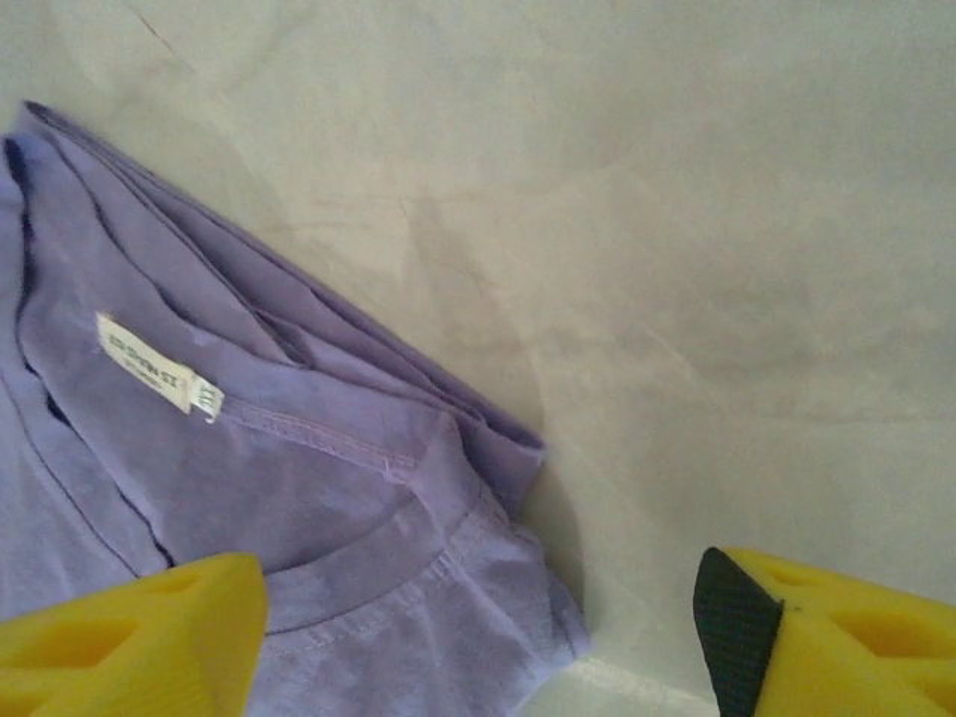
Should a hand pushing the small white label located at <168, 377> toward the gripper rest on its right side, camera's view?

No

To push the small white label located at <168, 377> aside, should the gripper travel along the right or left part of the frame?

Left

